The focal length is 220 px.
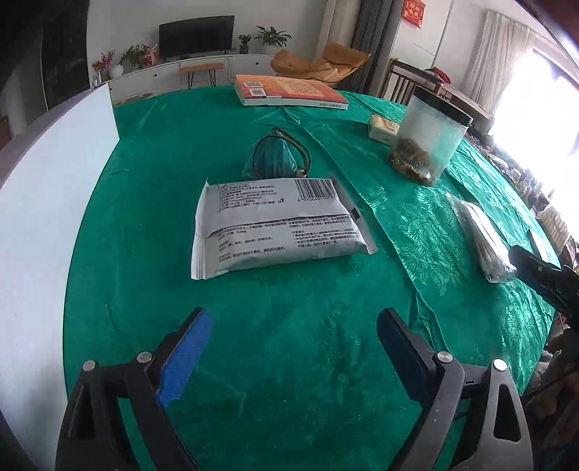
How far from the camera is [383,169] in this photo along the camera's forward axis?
9.92 inches

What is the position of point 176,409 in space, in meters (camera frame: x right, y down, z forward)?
(-0.063, 0.087, 0.085)

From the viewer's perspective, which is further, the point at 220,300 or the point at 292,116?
the point at 292,116

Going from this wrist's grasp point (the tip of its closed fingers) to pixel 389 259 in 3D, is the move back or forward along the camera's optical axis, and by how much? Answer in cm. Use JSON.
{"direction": "forward", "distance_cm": 3.7}

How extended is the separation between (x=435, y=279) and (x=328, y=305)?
0.10 meters

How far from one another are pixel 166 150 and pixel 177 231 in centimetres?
13.7

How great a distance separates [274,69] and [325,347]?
84.66 inches

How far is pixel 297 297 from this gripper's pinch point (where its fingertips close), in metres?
0.01

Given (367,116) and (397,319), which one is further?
(367,116)

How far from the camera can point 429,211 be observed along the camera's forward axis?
0.718 feet

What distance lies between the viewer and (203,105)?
0.31 meters

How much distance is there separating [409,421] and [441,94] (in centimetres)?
336.8

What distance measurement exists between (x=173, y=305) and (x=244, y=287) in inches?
1.88

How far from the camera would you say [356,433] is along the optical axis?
9.0 cm

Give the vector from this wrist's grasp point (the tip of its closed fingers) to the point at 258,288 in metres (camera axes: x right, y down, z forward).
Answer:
(-0.021, -0.010, 0.007)

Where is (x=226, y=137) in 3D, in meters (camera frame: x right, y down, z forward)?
(-0.082, -0.139, 0.244)

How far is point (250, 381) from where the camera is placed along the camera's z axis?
0.10 metres

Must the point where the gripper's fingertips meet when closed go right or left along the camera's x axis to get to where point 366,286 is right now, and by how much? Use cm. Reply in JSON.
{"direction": "right", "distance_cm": 5.2}

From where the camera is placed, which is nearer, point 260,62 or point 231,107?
point 231,107

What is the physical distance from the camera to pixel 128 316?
110 millimetres

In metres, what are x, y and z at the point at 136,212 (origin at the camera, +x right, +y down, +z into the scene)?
(-0.136, -0.032, 0.158)

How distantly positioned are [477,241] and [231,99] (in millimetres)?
448

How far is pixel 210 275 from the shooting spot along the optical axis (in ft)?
0.42

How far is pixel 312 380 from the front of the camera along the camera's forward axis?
10.9 cm

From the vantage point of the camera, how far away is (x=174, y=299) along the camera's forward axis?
123 mm

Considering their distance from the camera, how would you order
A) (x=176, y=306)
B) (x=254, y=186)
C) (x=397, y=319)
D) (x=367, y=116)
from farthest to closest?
(x=367, y=116)
(x=254, y=186)
(x=176, y=306)
(x=397, y=319)

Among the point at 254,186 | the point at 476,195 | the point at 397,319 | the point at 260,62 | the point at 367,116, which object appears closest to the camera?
the point at 397,319
